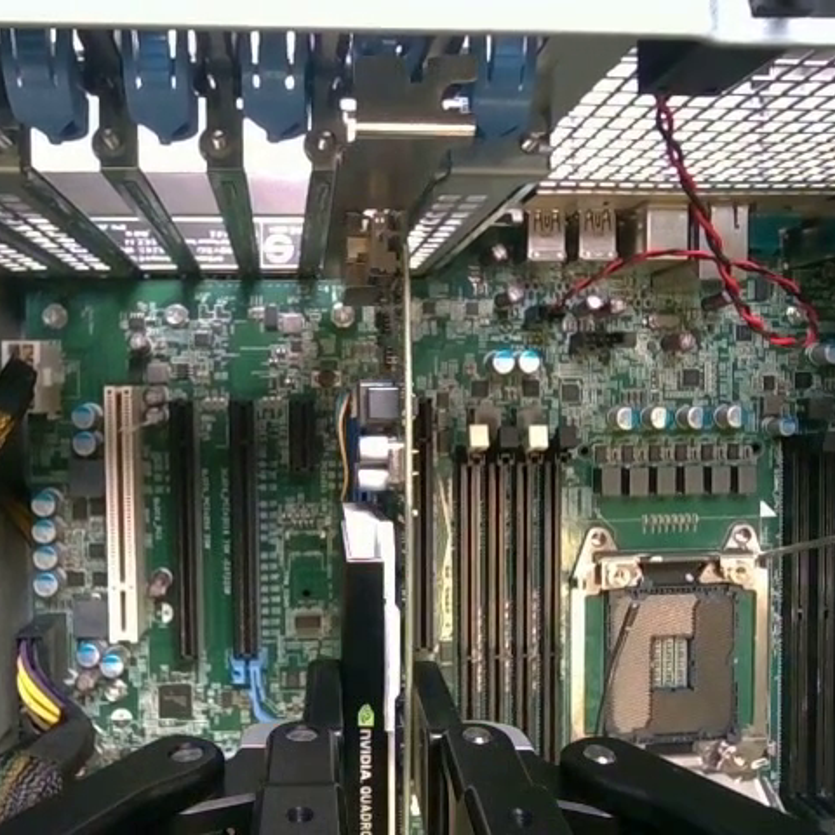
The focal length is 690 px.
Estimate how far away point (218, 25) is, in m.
0.092
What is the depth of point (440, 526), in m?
0.247
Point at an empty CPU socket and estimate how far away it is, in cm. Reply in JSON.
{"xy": [674, 661], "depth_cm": 25.2}
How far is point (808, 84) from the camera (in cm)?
14.3
